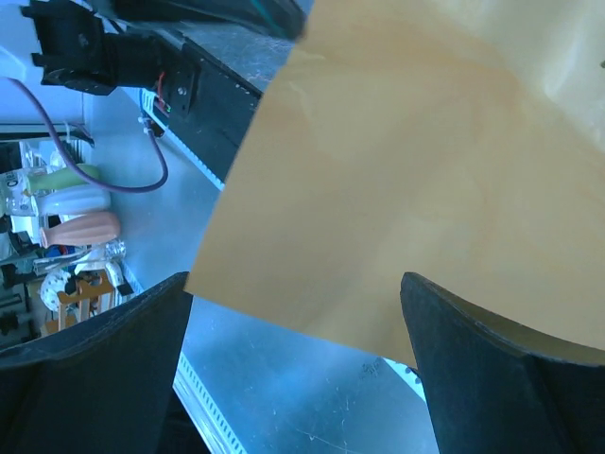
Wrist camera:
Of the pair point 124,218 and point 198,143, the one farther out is point 124,218.
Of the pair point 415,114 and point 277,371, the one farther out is point 277,371.
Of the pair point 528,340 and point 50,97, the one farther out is point 50,97.
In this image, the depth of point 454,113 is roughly 24.4 centimetres.
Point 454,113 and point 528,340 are 20.2 centimetres apart.
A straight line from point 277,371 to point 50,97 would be 68.5 centimetres long.
